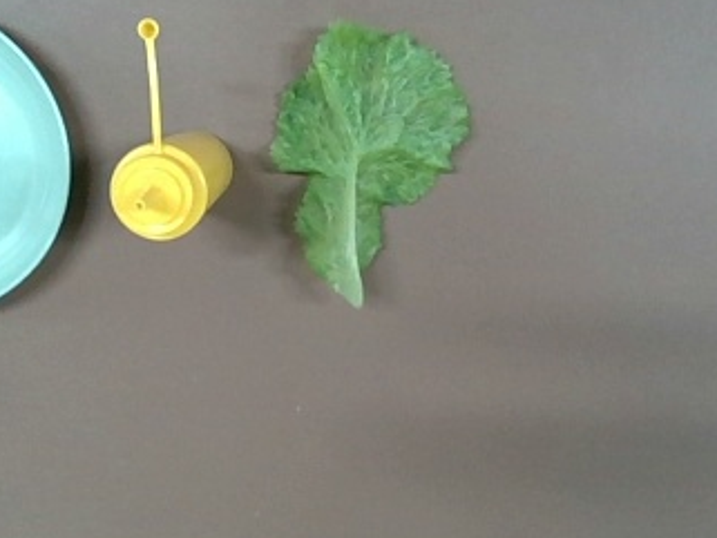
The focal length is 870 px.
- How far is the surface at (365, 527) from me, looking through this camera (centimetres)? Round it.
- That's 61 centimeters.
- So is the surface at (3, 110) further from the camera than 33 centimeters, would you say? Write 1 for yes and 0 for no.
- 1
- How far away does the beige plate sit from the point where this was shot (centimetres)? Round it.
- I can't tell, because I don't see any beige plate.
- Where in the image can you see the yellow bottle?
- (170, 186)
